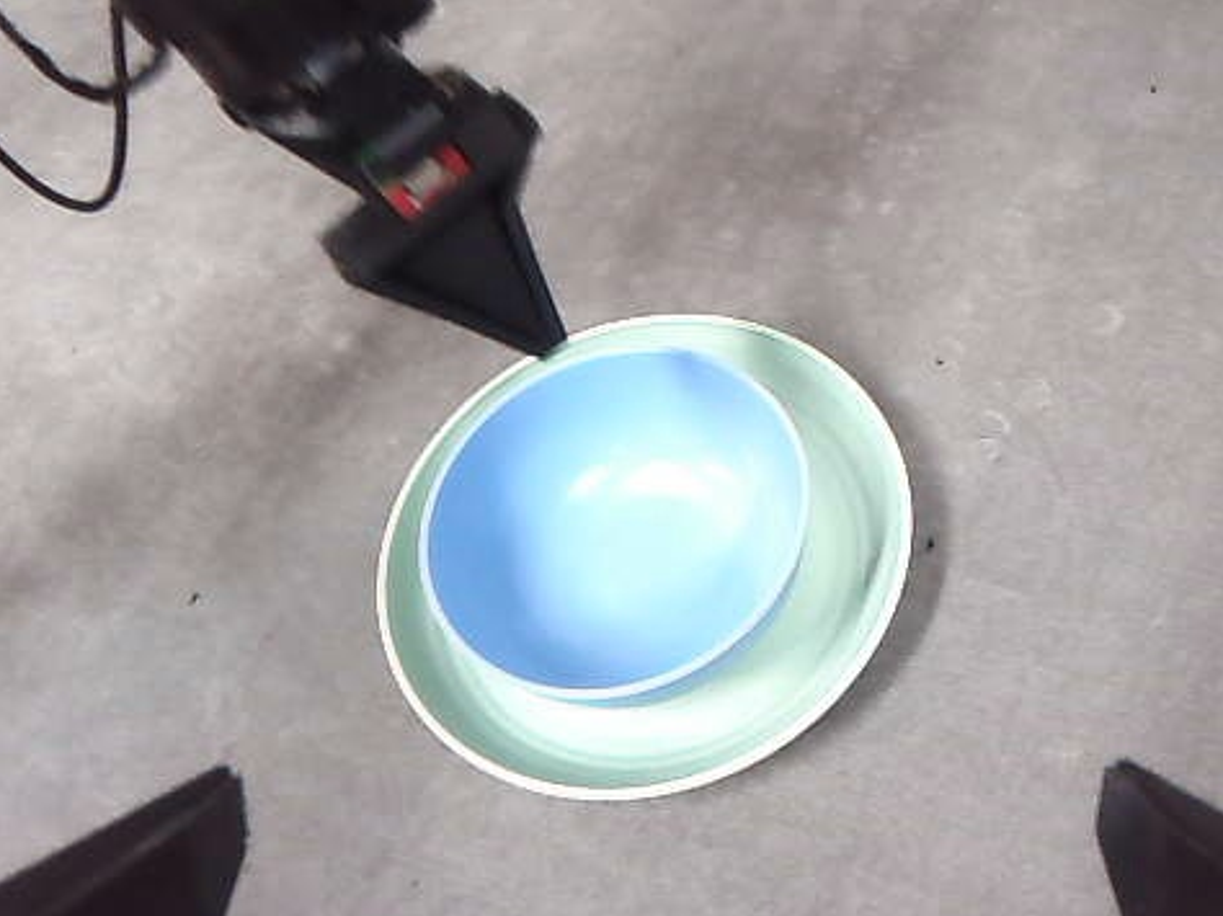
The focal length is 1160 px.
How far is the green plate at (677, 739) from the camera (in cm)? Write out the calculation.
Real size ≈ 19.7 cm
Opposite edges: (398, 682), (892, 435)
Size in the image = √((892 − 398)² + (682 − 435)²) = 552 px
Depth = focal length × real size ÷ size in the image = 1160 × 19.7 ÷ 552 = 41.4 cm
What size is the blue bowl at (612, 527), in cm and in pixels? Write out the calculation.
Real size ≈ 13.3 cm
Opposite edges: (484, 657), (756, 385)
Size in the image = √((756 − 484)² + (657 − 385)²) = 385 px
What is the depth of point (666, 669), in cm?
40.9
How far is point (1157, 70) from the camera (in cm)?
50.8
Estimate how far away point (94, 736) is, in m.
0.463
